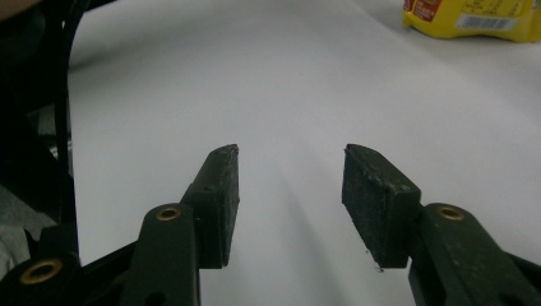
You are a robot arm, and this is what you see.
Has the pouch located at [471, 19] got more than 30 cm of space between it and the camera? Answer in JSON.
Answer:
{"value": false}
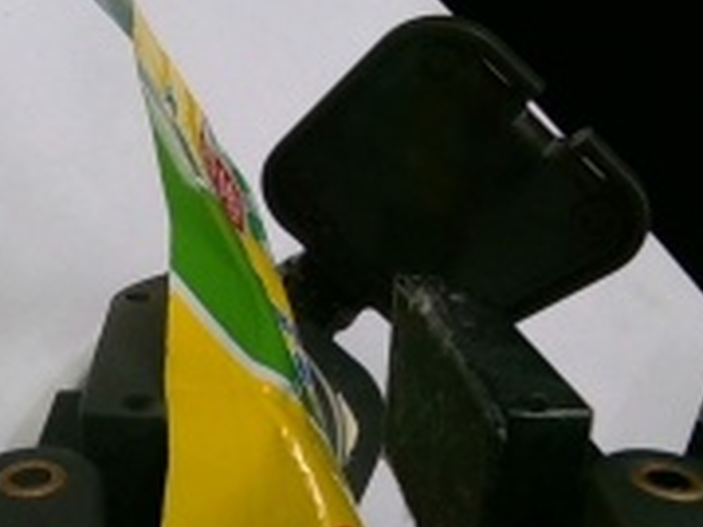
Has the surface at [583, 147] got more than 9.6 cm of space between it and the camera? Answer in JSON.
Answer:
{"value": true}
